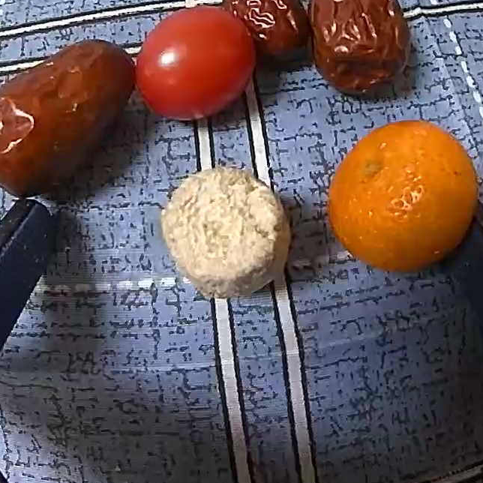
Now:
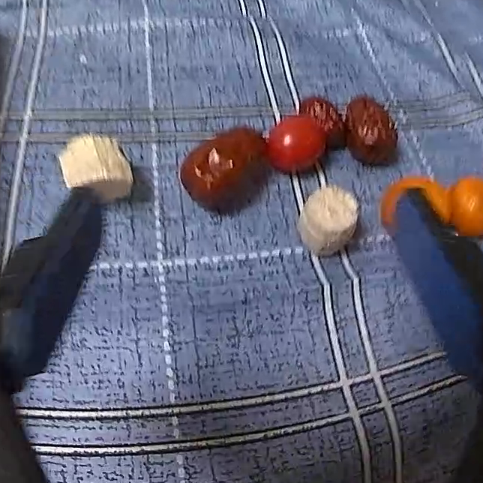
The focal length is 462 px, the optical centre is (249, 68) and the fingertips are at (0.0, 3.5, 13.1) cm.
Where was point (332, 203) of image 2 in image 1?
[215, 214]
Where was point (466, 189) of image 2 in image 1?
out of view
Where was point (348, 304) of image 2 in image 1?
[276, 394]
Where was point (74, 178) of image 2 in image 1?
out of view
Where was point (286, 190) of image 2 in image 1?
[182, 155]
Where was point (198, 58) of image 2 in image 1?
out of view
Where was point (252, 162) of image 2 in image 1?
[94, 109]
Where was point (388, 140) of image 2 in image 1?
[385, 46]
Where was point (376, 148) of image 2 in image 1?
[362, 64]
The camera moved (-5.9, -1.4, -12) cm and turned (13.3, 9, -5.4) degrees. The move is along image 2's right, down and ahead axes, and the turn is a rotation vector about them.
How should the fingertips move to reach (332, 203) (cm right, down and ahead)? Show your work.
Match in image 1: (215, 214)
Lens distortion: small
With the camera's turn undone = (215, 214) rotated by (-13.3, -9, 5.4) degrees = (111, 342)
Parallax in x = 111 - 332 = -221 px
Pixels from centre = 111 - 249 = -138 px
Depth = (focal length × move right - pixels from centre × move ahead) / parallax = (462 × (-5.9) - (-138) × (-12)) / (-221) = (-2725.8 - 1656) / (-221) = -4381.8 / (-221) = 19.8 cm
Right of the camera ≈ 3.7 cm
Down from the camera ≈ 6.0 cm
Offset = (right, down, depth) - fingertips = (3.7, 6.0, 19.8) - (0.0, 3.5, 13.1) = (3.7, 2.5, 6.7) cm
Between the fingers? no
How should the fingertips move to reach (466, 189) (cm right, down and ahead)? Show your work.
Match in image 1: out of view, so can't triangulate
Estimated depth ≈ 21.9 cm
Right of the camera ≈ 11.5 cm
Down from the camera ≈ 6.4 cm
Offset = (right, down, depth) - fingertips = (11.5, 6.4, 21.9) - (0.0, 3.5, 13.1) = (11.5, 2.9, 8.8) cm
Between the fingers? no
